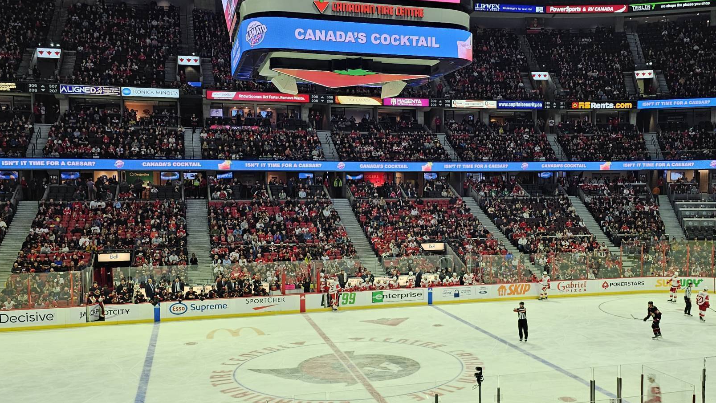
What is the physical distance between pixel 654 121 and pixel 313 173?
2644 cm

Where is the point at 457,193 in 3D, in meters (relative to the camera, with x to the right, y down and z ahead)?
(6.92, -0.57, 46.17)

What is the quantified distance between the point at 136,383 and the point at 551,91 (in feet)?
136

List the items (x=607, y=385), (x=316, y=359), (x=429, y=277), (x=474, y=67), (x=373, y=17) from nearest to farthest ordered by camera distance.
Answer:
(x=607, y=385), (x=373, y=17), (x=316, y=359), (x=429, y=277), (x=474, y=67)

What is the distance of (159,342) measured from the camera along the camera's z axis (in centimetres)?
2301

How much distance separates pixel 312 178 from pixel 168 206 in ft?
35.0

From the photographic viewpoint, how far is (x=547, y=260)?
32.1 metres

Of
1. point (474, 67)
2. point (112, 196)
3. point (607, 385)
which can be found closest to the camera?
point (607, 385)

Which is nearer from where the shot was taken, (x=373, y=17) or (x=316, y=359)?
(x=373, y=17)

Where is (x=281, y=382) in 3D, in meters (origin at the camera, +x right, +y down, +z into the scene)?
(-1.94, 4.64, 17.27)

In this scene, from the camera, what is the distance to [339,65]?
1756 cm

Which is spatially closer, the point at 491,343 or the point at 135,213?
the point at 491,343

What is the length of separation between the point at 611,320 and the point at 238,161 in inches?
940

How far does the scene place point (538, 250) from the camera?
3493 centimetres

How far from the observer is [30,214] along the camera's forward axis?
36.0 metres

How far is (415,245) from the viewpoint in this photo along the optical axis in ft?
117

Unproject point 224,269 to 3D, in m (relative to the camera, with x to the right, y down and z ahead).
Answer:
(-5.51, 2.86, 28.48)

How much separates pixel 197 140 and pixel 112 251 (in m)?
11.4

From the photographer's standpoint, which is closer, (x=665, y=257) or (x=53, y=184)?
(x=665, y=257)

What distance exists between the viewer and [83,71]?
42.3m

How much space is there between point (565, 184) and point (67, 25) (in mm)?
34862

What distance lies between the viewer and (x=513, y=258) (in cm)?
3155

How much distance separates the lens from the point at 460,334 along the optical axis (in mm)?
23200
